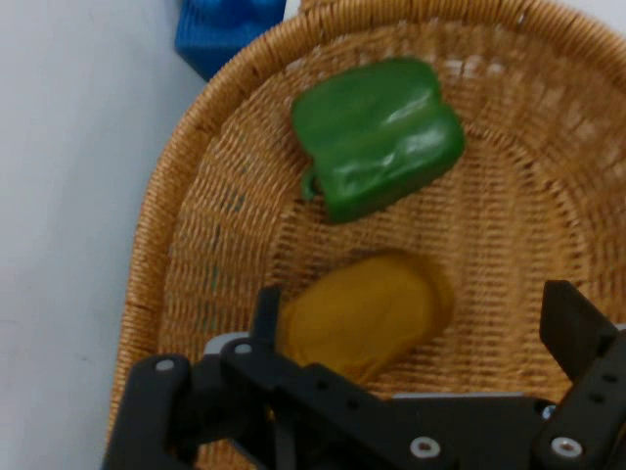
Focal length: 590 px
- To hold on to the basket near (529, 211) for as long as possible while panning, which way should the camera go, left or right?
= right
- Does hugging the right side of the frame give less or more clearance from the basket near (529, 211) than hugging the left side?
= less
